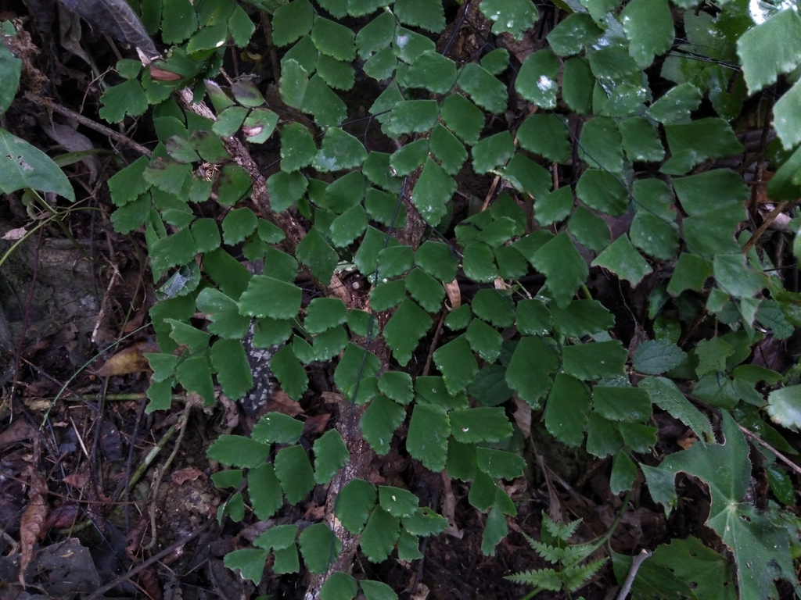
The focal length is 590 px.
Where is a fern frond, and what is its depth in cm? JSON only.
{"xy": [538, 579], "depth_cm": 25.7}
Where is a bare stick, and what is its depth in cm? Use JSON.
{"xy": [98, 127], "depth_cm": 28.8}
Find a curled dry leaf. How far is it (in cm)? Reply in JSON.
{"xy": [31, 523], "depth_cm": 28.5}
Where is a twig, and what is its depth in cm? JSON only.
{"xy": [164, 469], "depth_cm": 30.1}
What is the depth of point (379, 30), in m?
0.218
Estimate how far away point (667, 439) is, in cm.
28.6
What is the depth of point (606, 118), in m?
0.196
